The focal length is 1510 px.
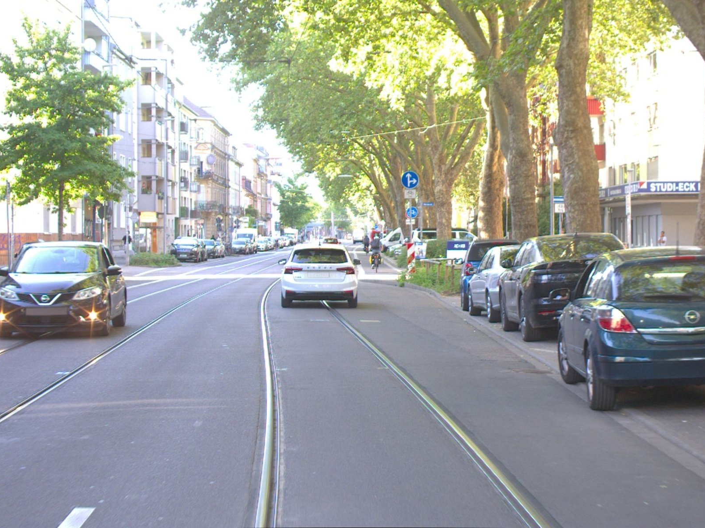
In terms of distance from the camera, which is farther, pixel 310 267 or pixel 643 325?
pixel 310 267

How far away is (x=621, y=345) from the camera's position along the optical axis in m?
13.1

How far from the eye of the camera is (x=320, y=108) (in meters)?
77.1

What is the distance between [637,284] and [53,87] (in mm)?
49491

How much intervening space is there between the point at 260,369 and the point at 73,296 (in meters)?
6.74

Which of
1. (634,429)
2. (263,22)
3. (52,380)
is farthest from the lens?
(263,22)

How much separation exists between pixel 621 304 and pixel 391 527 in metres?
5.51

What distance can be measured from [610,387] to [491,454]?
109 inches

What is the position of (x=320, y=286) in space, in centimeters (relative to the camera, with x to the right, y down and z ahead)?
(-70, 49, 3265)

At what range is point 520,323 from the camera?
2516cm

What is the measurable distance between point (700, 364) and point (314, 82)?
67.8 meters

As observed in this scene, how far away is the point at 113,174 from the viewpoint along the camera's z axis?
59.3 m

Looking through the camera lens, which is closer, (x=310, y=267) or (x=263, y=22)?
(x=310, y=267)

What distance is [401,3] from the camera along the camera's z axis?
187 feet

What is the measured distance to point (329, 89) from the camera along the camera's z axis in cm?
7713

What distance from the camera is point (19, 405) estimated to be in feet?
46.9

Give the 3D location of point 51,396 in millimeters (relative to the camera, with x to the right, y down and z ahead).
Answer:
(-3014, 1318, 15147)

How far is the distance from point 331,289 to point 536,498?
77.3ft

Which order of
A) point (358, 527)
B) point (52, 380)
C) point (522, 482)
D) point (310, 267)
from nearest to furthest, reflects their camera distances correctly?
point (358, 527), point (522, 482), point (52, 380), point (310, 267)

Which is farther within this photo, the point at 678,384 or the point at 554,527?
the point at 678,384

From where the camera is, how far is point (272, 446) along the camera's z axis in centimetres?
1131

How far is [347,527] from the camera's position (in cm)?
815

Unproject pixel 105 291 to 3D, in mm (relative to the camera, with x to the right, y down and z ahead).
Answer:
(-3900, 424, 23834)
